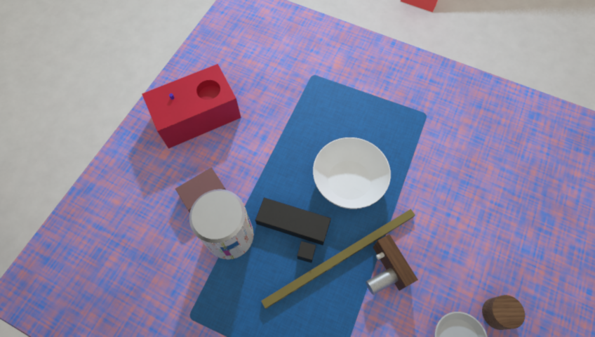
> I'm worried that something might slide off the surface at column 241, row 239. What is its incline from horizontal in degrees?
90°
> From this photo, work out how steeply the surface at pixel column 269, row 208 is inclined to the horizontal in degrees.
0°
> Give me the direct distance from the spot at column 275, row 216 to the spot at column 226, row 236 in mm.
117 mm
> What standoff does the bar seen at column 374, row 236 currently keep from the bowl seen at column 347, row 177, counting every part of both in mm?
38 mm
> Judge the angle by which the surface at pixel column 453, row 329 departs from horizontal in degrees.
0°
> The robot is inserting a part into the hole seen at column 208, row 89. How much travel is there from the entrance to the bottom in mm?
16 mm
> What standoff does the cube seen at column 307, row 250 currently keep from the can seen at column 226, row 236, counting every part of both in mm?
73 mm
